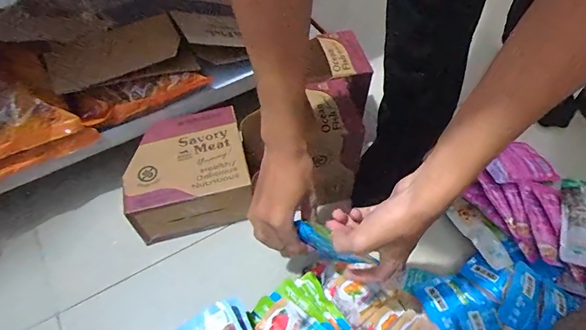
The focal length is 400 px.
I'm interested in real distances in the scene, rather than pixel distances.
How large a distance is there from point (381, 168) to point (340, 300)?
240 millimetres

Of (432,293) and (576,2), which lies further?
(432,293)

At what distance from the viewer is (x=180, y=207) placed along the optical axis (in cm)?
55.6

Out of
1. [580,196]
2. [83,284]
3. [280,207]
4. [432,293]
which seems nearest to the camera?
[280,207]

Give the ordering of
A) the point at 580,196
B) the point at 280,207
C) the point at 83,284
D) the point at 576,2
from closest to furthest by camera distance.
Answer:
the point at 576,2
the point at 280,207
the point at 580,196
the point at 83,284

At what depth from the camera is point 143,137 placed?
61.0cm

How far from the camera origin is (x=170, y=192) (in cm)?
54.9

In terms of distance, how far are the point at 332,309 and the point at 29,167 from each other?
45.5 centimetres

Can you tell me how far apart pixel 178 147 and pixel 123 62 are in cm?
15.3

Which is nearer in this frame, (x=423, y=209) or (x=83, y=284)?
(x=423, y=209)

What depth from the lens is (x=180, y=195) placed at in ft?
1.800

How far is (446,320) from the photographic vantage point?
506mm

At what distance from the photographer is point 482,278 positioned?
1.774ft

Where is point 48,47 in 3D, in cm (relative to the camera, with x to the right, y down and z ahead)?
(-34.6, -16.6, 56.3)

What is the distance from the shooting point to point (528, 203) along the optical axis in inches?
23.34

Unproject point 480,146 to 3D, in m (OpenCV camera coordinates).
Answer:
(0.138, -0.014, 0.293)

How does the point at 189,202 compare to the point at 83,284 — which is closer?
the point at 189,202

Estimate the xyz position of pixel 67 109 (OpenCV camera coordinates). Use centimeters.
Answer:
(-30.4, -7.6, 54.0)

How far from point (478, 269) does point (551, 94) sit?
0.360m

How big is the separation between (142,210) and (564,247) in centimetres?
58.0

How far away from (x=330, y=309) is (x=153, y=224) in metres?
0.273

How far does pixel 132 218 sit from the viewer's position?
54.4 cm

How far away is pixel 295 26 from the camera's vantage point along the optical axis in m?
0.349
